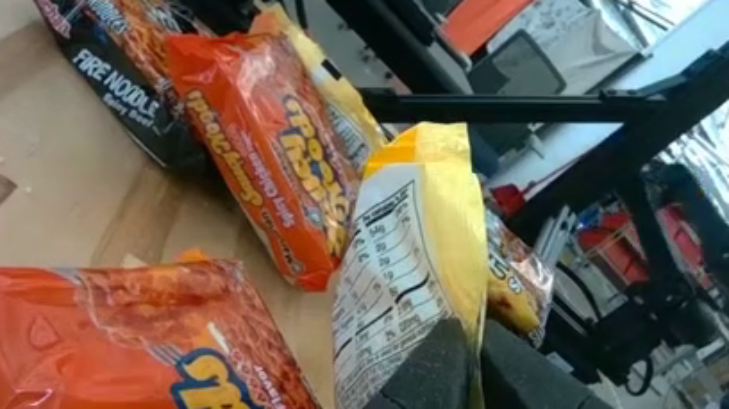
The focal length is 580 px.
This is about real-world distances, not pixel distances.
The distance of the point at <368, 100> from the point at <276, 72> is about 20 centimetres.
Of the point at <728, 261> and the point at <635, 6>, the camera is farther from the point at <635, 6>.
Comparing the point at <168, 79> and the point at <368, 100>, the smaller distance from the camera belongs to the point at <168, 79>.
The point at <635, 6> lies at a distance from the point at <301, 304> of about 494 centimetres.
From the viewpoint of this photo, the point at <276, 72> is 32 centimetres away.
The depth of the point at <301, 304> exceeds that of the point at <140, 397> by 16 centimetres.
